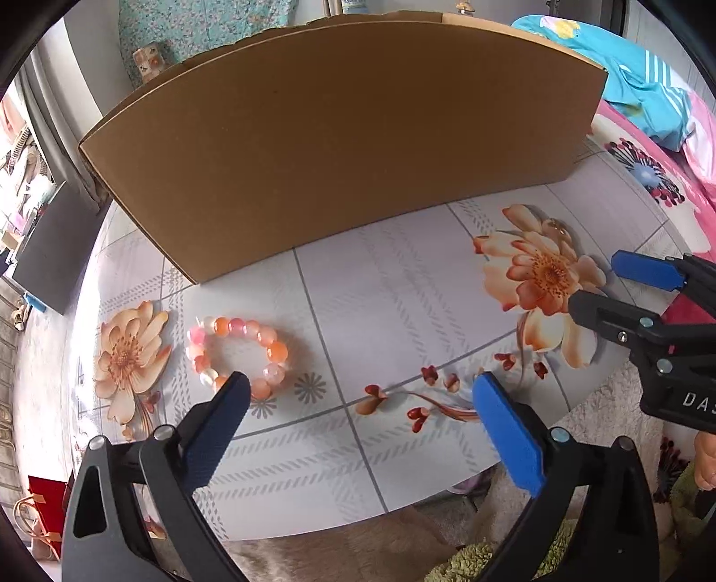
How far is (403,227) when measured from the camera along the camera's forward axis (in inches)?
7.50

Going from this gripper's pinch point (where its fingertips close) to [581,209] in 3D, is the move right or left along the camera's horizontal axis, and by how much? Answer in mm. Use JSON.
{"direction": "right", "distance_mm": 214}

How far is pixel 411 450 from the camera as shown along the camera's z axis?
128 millimetres

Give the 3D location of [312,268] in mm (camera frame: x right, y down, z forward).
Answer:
(-31, -21, 181)

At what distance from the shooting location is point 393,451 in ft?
0.422

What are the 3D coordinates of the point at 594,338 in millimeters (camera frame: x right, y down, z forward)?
(162, 27, 136)

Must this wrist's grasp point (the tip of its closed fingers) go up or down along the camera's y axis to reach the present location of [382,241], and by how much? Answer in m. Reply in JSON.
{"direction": "up", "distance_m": 0.075}

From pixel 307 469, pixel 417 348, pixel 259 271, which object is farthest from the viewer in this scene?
pixel 259 271

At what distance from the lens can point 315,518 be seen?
0.110m

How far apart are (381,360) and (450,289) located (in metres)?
0.062

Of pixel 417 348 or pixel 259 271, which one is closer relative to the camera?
pixel 417 348

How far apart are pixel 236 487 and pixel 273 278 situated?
137mm

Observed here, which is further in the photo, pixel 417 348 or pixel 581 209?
pixel 581 209

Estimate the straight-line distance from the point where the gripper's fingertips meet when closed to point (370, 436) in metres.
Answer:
0.038

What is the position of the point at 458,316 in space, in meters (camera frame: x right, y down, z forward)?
(0.060, 0.010, 0.158)

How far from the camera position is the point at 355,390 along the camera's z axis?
0.473ft

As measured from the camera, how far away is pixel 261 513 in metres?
0.112

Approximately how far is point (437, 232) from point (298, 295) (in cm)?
10.6

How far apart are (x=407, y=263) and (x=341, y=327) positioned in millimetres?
60

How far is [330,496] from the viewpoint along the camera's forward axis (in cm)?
11.8

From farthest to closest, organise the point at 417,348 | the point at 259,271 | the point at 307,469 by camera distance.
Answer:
the point at 259,271 > the point at 417,348 > the point at 307,469

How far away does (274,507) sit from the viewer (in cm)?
11.4

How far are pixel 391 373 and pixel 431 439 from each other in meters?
0.043

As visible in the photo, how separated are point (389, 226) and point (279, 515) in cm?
19.8

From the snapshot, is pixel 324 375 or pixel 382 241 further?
pixel 382 241

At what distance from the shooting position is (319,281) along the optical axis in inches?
6.94

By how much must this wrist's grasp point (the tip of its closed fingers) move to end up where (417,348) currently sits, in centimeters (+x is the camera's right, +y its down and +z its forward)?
(3.3, -0.7, 2.2)
